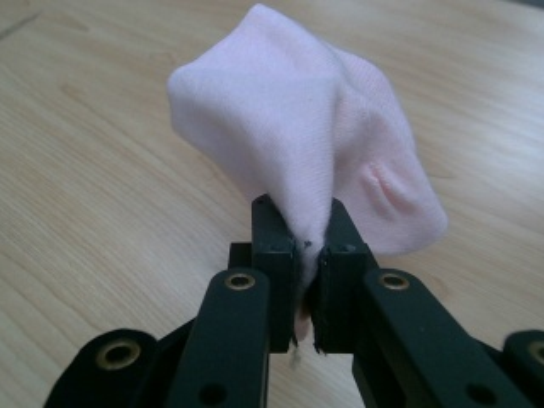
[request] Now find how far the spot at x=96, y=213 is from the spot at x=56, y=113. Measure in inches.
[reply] 3.4 inches
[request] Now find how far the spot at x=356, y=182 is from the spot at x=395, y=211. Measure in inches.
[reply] 0.7 inches
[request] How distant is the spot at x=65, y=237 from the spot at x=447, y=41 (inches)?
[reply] 10.6 inches
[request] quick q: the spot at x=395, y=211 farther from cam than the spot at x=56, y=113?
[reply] no
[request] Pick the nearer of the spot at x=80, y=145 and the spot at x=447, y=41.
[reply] the spot at x=80, y=145
